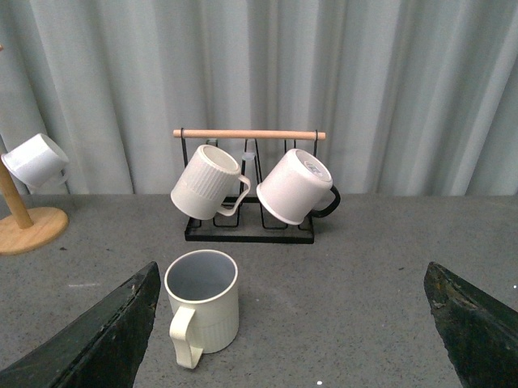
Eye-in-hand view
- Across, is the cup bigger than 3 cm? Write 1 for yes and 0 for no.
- 1
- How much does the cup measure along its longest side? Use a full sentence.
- The real-world length of the cup comes to approximately 11.9 cm.
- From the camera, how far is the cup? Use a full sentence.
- Along the camera's viewing axis, the cup is 33.5 cm out.
